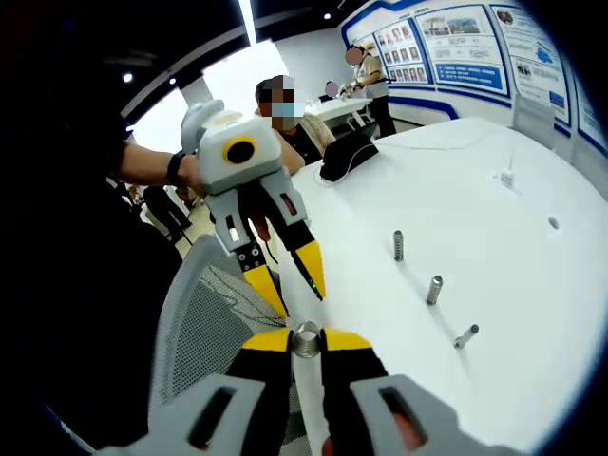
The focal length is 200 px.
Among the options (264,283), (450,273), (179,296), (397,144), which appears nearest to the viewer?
(264,283)

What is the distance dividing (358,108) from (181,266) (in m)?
2.147

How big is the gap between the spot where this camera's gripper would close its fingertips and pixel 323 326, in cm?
16.2

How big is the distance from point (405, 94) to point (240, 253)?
3638 mm

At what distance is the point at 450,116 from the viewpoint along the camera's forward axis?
1795 mm

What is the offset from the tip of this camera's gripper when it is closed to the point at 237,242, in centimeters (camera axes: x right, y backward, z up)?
(-6.4, -3.6, 5.5)

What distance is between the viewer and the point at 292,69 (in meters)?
3.081

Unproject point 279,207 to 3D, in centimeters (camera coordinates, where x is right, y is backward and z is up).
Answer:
(-2.5, -17.7, 2.5)

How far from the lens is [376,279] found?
11.63 inches

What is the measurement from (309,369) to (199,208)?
3.916 metres

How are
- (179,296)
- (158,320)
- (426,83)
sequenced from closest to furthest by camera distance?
(158,320), (179,296), (426,83)

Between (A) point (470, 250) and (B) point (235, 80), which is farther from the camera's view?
(B) point (235, 80)

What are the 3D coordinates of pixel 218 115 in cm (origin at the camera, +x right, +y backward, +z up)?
(-7.6, -13.5, 10.2)

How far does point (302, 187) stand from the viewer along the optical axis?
2.028ft

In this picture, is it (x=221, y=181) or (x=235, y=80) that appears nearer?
(x=221, y=181)

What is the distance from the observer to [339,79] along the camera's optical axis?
3334 mm

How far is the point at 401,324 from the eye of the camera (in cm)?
22.8

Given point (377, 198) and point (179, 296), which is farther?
point (377, 198)

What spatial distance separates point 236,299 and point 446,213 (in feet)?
1.396

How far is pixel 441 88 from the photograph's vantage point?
1.631m

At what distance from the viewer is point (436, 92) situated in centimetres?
175.7

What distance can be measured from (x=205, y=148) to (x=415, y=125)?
3.590 m

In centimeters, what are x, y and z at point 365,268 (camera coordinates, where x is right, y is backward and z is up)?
(9.5, -31.9, -5.5)

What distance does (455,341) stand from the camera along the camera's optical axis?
176mm

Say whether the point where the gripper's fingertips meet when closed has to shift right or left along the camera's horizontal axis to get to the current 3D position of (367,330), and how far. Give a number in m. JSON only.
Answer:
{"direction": "right", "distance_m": 0.077}

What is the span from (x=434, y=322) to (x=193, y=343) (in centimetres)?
32.2

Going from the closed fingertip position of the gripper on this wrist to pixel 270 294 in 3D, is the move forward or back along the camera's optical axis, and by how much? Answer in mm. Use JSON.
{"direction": "forward", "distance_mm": 25}
